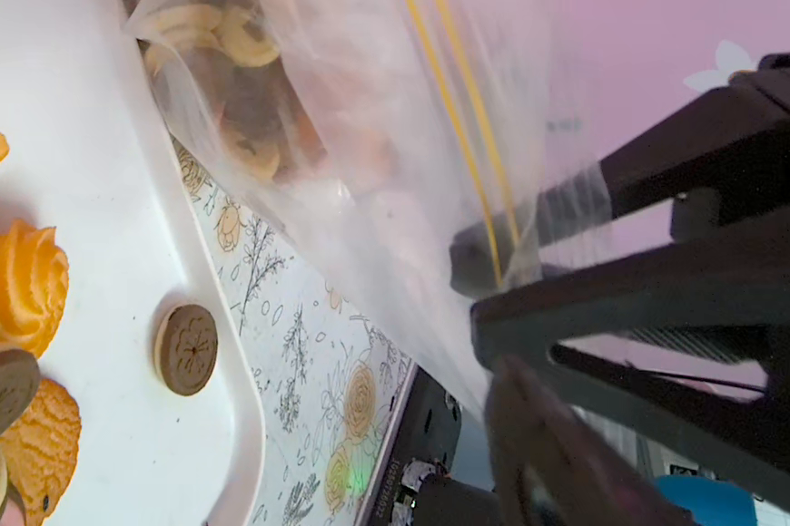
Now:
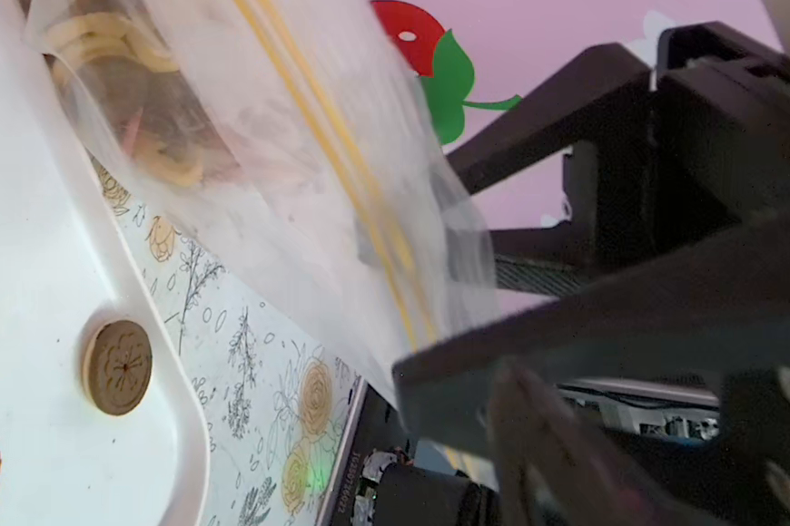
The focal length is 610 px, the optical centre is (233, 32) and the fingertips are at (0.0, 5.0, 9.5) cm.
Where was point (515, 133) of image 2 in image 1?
[640, 169]
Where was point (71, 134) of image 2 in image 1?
[157, 120]
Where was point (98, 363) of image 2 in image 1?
[170, 343]
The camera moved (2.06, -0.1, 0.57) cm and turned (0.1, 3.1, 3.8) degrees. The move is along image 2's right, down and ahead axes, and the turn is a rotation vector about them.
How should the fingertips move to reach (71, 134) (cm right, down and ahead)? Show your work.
In image 1: (157, 120)
Lens distortion: small
With the camera's turn undone = (157, 120) rotated by (-0.1, -3.1, -3.8) degrees = (129, 128)
Disparity in x = 129 - 71 = 58 px
Pixels from centre = 129 - 233 = -104 px
Depth = (focal length * move right - pixels from centre * move ahead) / disparity = (610 * 2.06 - (-104) * 0.57) / 58 = (1256.6 - (-59.28)) / 58 = 1315.88 / 58 = 22.7 cm
Right of the camera ~ -6.0 cm
Down from the camera ~ 3.6 cm
From the fingertips = (right, down, depth) - fingertips = (-6.0, 3.6, 22.7) - (0.0, 5.0, 9.5) = (-6.0, -1.4, 13.2) cm
Between the fingers? no
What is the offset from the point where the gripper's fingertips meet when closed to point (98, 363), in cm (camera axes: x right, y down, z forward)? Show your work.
In image 1: (170, 343)
Lens distortion: small
With the camera's turn undone = (170, 343) rotated by (-0.1, -3.1, -3.8) degrees = (157, 351)
Disparity in x = 157 - 98 = 59 px
Pixels from centre = 157 - 233 = -76 px
Depth = (focal length * move right - pixels from centre * move ahead) / disparity = (610 * 2.06 - (-76) * 0.57) / 59 = (1256.6 - (-43.32)) / 59 = 1299.92 / 59 = 22.0 cm
Right of the camera ~ -4.8 cm
Down from the camera ~ 11.1 cm
From the fingertips = (right, down, depth) - fingertips = (-4.8, 11.1, 22.0) - (0.0, 5.0, 9.5) = (-4.8, 6.1, 12.5) cm
Between the fingers? no
